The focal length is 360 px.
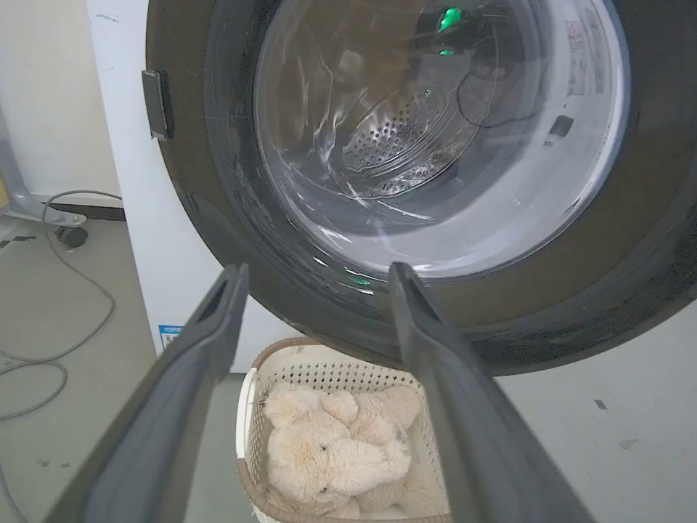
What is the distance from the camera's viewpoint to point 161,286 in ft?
1.559

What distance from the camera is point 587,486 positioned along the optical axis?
0.572 metres

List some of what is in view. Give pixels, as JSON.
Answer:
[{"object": "door", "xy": [589, 290]}]

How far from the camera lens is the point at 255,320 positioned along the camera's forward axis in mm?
528

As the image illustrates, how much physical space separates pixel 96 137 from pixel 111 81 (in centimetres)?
66.8

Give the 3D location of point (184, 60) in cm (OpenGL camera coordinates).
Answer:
(-14.5, 17.8, -29.9)

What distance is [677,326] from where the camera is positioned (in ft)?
3.085

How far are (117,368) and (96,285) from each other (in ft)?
0.853

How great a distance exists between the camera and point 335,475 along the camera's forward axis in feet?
1.310

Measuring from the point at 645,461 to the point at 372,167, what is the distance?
0.691 metres

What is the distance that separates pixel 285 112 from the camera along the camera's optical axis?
1.267 feet

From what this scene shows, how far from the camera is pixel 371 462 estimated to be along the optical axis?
0.416m

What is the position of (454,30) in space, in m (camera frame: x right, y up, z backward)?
(0.112, 0.242, -0.367)

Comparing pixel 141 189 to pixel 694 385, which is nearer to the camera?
pixel 141 189

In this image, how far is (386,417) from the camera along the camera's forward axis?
490 millimetres

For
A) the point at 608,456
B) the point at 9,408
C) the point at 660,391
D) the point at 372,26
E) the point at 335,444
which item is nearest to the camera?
the point at 372,26

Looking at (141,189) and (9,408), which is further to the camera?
(9,408)

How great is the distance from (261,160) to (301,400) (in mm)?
310
